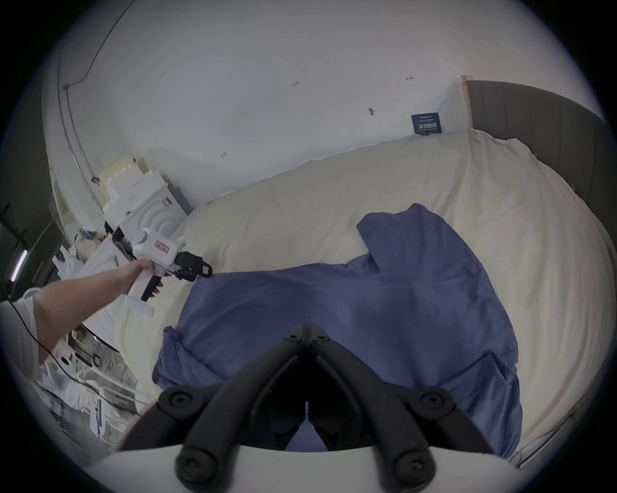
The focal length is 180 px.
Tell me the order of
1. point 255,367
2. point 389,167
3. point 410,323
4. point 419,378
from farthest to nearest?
point 389,167, point 410,323, point 419,378, point 255,367

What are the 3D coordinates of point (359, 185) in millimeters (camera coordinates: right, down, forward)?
(152, -185, 513)

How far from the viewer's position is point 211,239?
0.64 meters

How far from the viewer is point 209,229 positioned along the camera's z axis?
73.9 centimetres

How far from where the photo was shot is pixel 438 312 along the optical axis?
19.3cm

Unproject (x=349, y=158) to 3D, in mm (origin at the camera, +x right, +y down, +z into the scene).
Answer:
(183, -399, 745)

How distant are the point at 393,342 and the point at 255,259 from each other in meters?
0.35

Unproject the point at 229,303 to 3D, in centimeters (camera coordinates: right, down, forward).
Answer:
(-16.2, 11.7, 34.1)

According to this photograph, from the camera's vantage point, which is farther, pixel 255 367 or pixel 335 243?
pixel 335 243

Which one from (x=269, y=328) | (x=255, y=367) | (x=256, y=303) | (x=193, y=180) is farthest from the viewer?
(x=193, y=180)

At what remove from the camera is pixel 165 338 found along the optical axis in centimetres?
31.2

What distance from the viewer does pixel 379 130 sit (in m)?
0.84

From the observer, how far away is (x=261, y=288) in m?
0.34

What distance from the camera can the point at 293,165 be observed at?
107.7 centimetres

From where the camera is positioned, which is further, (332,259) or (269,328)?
(332,259)

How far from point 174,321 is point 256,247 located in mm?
313

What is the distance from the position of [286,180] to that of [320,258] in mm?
574

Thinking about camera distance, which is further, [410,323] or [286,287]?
[286,287]

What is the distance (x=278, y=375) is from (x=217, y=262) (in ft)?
1.66

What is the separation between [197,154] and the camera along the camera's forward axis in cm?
108.9

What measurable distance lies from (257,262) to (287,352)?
0.36 metres

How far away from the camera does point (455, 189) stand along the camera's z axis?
0.33m

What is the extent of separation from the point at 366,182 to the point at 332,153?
60.0 cm
